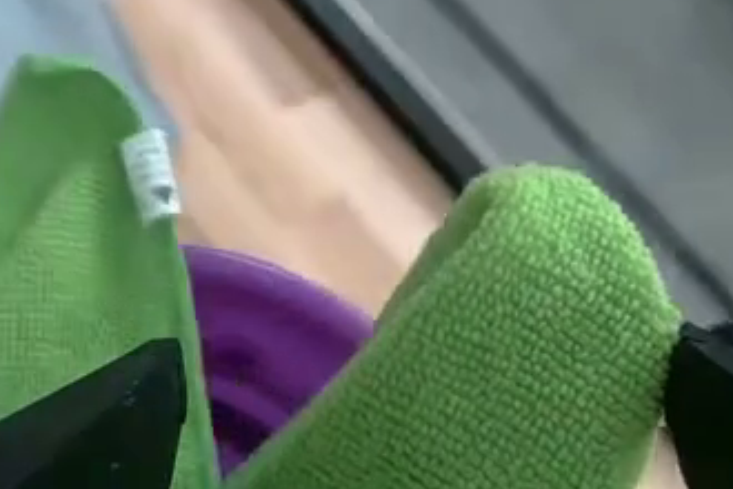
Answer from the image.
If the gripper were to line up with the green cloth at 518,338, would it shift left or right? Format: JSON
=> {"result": "right"}
